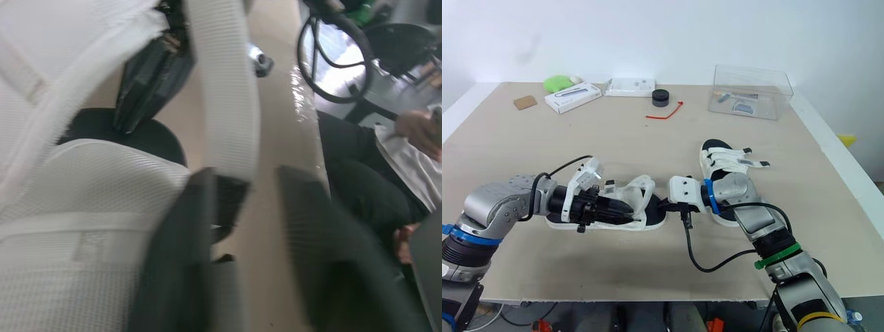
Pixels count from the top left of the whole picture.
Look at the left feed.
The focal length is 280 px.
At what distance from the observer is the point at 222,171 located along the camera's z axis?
94 millimetres

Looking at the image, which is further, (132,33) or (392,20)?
(392,20)

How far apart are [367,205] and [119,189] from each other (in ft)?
1.922

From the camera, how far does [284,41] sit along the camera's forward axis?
0.383 m

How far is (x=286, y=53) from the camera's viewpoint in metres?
0.364

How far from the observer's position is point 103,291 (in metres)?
0.076

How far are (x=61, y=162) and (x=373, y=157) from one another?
0.931 m

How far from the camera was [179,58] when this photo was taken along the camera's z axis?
15.3 cm

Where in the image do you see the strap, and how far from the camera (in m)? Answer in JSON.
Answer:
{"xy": [223, 87], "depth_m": 0.096}

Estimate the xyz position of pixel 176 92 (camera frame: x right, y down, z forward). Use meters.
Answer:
(-0.025, -0.042, 0.159)

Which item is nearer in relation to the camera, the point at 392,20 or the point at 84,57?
the point at 84,57

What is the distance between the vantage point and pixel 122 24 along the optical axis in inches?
3.59

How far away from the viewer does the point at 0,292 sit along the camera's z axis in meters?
0.070

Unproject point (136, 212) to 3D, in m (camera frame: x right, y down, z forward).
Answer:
(-0.029, 0.016, 0.095)

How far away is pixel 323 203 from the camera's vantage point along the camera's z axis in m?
0.073

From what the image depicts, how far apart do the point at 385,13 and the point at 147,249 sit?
0.941 ft

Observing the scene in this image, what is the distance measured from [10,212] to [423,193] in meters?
0.967

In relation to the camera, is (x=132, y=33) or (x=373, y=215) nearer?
(x=132, y=33)
